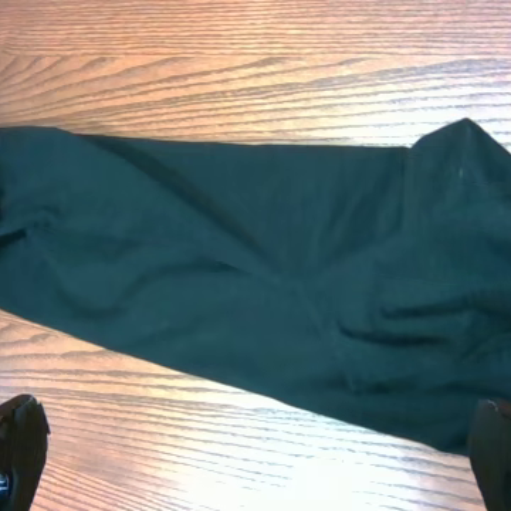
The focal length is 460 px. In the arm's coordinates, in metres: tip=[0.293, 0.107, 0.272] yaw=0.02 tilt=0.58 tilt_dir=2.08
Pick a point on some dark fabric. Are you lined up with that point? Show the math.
Dark fabric: at (325, 276)
Where the gripper would land: (361, 323)
Gap right in the image ≈ -0.028 m
Gap up in the image ≈ 0.038 m
Image right, in the arm's axes = (cos(yaw), sin(yaw)) = (cos(0.02), sin(0.02)) = (1.000, 0.020)
Image up, in the arm's axes = (-sin(yaw), cos(yaw)) = (-0.020, 1.000)
Move = gap right · image right + gap up · image up = -0.028 · (1.000, 0.020) + 0.038 · (-0.020, 1.000) = (-0.029, 0.037) m
New position = tip + move = (0.293, 0.107) + (-0.029, 0.037) = (0.264, 0.144) m
Length of the move = √((-0.029)² + 0.037²) = 0.047 m
Lined up (within 0.02 m)? 0.047 ≥ 0.02, so no
